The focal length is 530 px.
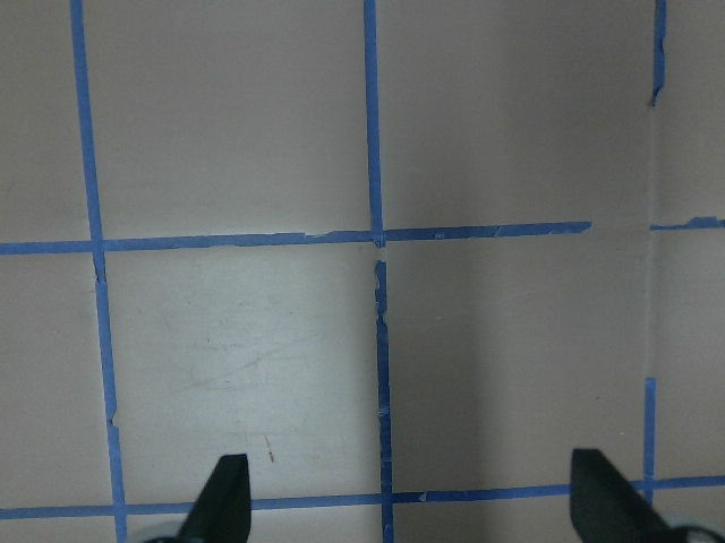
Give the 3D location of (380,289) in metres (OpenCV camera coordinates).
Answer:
(0.013, 0.014, 0.463)

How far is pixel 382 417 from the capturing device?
0.474 m

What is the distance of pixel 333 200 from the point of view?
1.490 feet

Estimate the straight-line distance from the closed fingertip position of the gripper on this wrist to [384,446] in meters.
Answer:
0.332

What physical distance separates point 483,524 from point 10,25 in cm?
59.9

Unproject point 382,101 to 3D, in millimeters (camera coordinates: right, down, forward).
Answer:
(14, -147, 447)

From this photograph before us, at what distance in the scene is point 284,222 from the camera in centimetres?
45.5

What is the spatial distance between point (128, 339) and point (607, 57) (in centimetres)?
48.1

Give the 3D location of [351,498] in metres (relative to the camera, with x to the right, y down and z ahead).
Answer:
(-0.013, 0.206, 0.481)

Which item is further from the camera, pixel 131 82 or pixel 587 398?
pixel 587 398

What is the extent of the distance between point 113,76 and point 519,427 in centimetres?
46.7

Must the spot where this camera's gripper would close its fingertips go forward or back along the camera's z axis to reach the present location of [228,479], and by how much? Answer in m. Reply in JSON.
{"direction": "back", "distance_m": 0.031}

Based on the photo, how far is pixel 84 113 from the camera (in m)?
0.443

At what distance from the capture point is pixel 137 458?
47.3 centimetres

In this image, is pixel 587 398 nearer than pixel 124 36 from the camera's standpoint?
No

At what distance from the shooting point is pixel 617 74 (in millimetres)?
449

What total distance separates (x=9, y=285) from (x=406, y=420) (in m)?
0.368

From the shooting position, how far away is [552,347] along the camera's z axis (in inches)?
18.54

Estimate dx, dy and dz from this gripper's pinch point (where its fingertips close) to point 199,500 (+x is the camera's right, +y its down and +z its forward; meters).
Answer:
(-0.050, -0.005, -0.040)

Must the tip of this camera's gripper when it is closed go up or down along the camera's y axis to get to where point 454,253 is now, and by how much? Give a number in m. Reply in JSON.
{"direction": "up", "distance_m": 0.075}

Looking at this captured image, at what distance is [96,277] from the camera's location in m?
0.457

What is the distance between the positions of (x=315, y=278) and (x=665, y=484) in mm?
376

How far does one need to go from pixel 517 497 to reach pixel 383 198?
30.0 cm

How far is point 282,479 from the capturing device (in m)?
0.478
